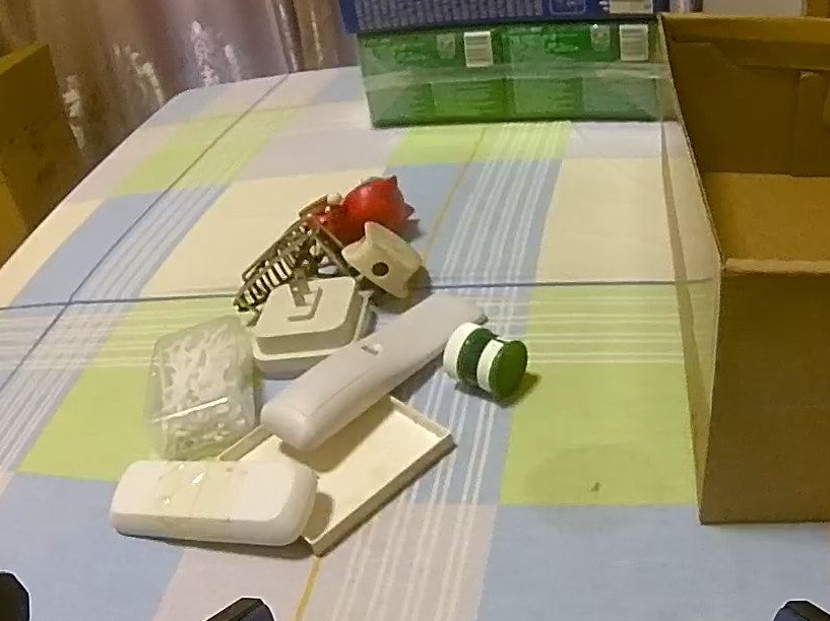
(1) A box must be placed so both the green-and-white jar and the white plug adapter are to its right in the image. Which one should it sit just beside, the white plug adapter or the green-and-white jar?
Solution: The white plug adapter
(2) Using screen coordinates where y increases downward, is the dy needed to move a cursor from the white plug adapter to the shallow white lid positive or negative?
Solution: Positive
(3) Scanning the photo from the right edge inward, does the green-and-white jar show up earlier than the white plug adapter?
Solution: Yes
(4) If a loop walks image rows from top to bottom, which of the green-and-white jar or the shallow white lid does it hit last?
Solution: The shallow white lid
